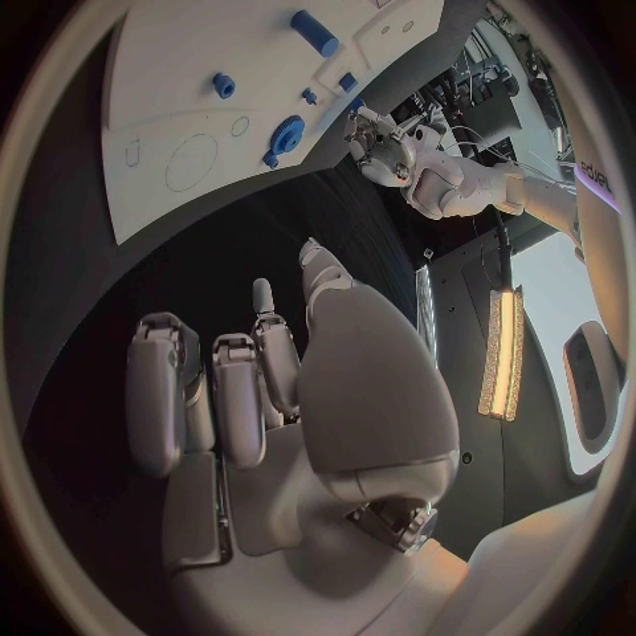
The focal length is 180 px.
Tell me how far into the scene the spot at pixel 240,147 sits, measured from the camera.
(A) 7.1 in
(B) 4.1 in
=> A
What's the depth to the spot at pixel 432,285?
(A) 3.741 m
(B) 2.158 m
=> B
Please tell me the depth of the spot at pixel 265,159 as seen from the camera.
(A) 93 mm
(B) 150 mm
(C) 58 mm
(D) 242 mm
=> D
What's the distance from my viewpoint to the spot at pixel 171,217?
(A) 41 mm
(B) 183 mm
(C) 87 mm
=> B
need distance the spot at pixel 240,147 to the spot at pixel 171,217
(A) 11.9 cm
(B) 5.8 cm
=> A
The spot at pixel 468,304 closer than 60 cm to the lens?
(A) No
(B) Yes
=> A
